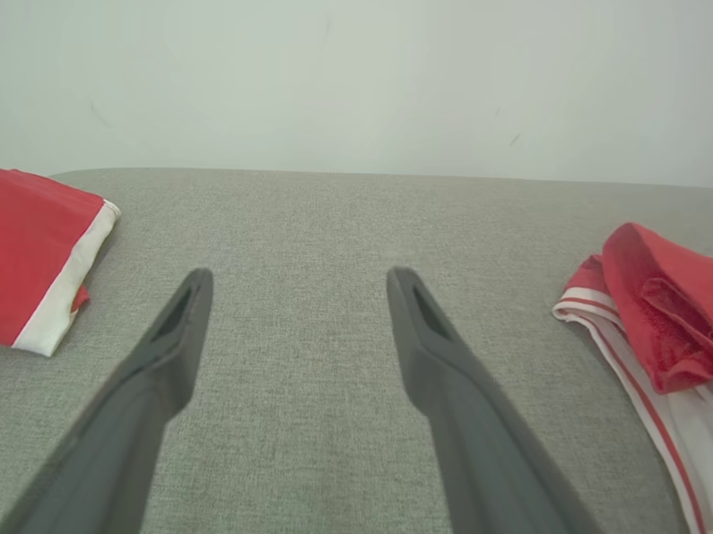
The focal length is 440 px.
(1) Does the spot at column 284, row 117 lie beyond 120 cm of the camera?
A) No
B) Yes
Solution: A
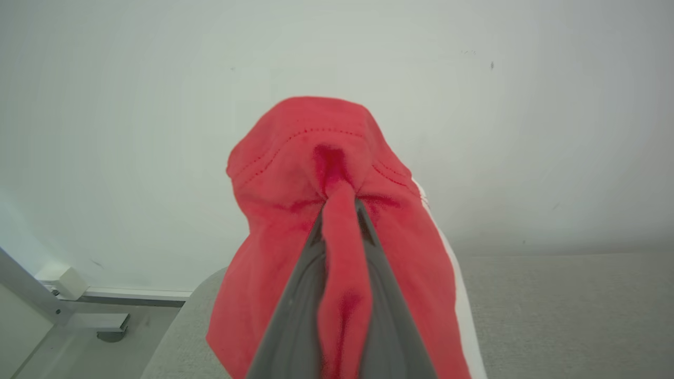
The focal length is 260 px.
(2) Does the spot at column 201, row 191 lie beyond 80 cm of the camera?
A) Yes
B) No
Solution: B
